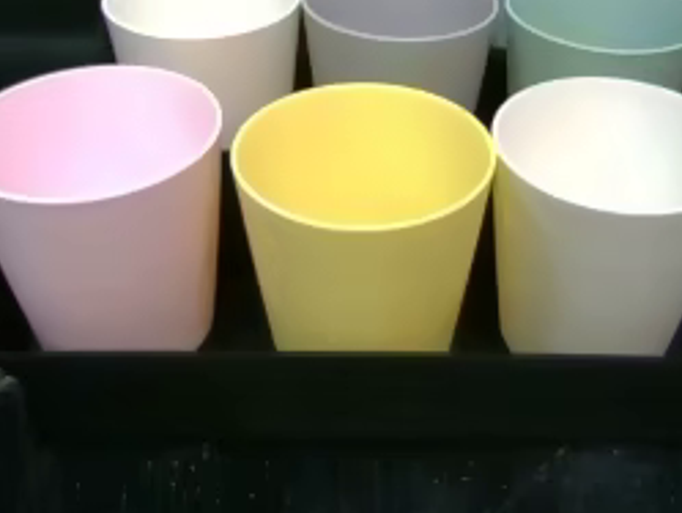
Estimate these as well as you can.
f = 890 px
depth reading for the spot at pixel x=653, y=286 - 256 millimetres
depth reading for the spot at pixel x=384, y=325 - 256 millimetres
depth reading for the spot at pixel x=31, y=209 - 241 millimetres
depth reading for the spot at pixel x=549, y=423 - 273 millimetres
